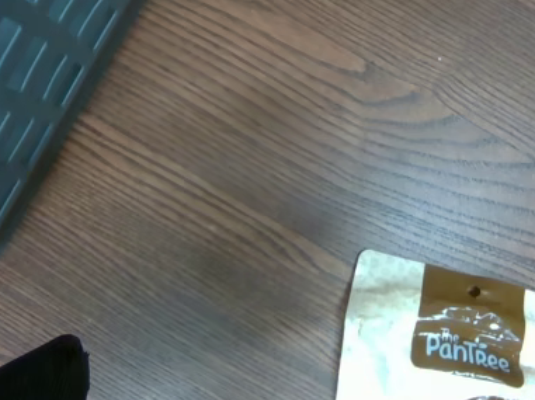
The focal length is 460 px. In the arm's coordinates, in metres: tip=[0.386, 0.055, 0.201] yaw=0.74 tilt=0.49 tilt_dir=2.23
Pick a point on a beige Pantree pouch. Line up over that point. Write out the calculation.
Beige Pantree pouch: at (461, 340)
Going straight down, the gripper lands at: (304, 261)
Offset right in the image ≈ 0.098 m
Offset up in the image ≈ -0.046 m
Image right, in the arm's axes = (cos(yaw), sin(yaw)) = (cos(0.74), sin(0.74)) = (0.738, 0.674)
Image up, in the arm's axes = (-sin(yaw), cos(yaw)) = (-0.674, 0.738)
Move = offset right · image right + offset up · image up = 0.098 · (0.738, 0.674) + (-0.046) · (-0.674, 0.738) = (0.103, 0.032) m
Goal = tip + move = (0.386, 0.055) + (0.103, 0.032) = (0.489, 0.087) m
Length of the move = √(0.103² + 0.032²) = 0.108 m
Lined up already (within 0.02 m)? 0.108 ≥ 0.02, so no
